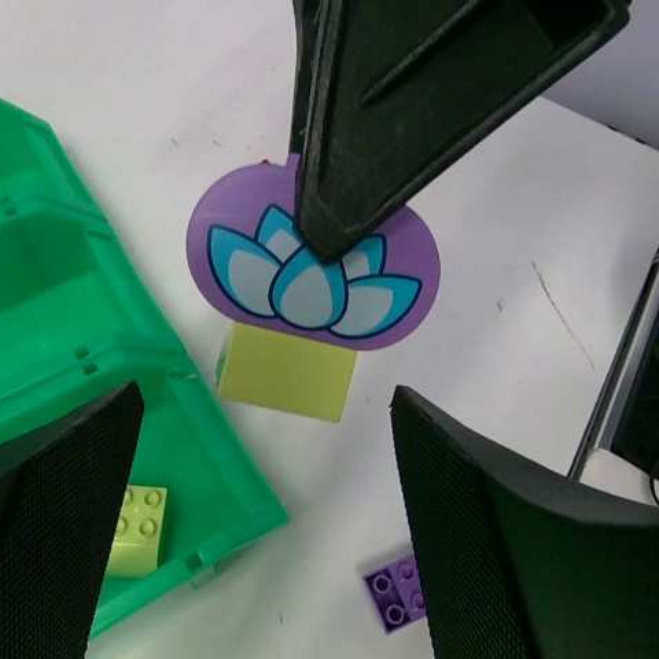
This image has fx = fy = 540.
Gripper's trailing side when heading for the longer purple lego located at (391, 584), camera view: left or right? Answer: left
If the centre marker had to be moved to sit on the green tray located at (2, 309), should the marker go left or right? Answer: left
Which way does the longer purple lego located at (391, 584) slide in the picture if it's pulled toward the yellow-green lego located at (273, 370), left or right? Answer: left
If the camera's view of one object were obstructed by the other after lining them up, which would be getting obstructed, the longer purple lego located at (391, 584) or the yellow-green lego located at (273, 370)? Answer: the longer purple lego
